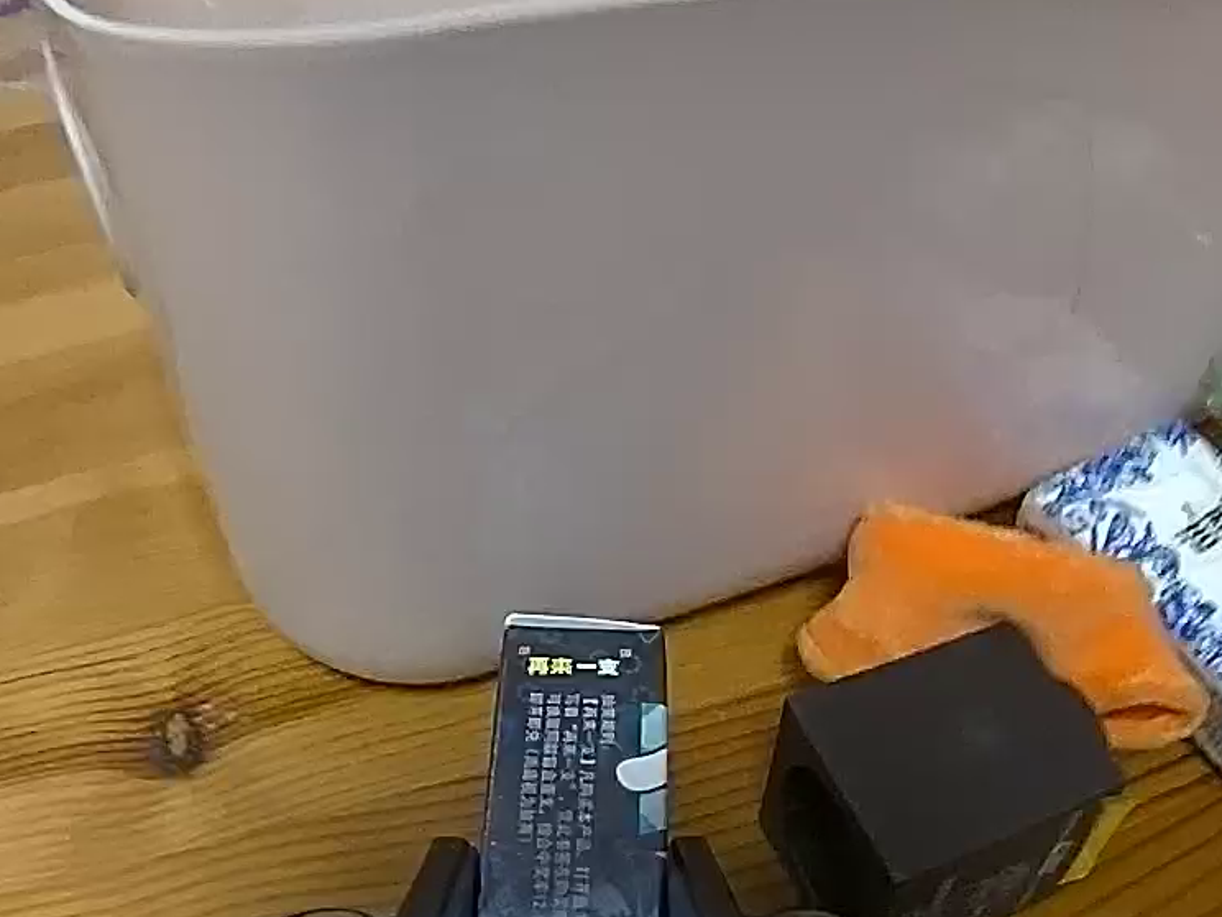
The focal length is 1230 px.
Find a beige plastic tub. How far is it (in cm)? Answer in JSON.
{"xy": [736, 191], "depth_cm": 13.9}
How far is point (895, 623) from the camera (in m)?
0.182
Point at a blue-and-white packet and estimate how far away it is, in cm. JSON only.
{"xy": [1204, 552], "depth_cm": 19.9}
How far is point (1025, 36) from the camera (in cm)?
13.6
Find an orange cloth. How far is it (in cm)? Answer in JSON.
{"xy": [1015, 602], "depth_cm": 17.5}
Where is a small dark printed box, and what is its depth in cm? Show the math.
Position in the image: (580, 783)
Edge pixels: (485, 813), (670, 824)
Apparent size = sqrt((670 - 485)^2 + (824 - 813)^2) = 185 px
Physical size: about 2.2 cm
Distance = focal length * physical size / apparent size = 1230 * 2.2 / 185 = 14.6 cm
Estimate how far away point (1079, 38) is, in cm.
13.9
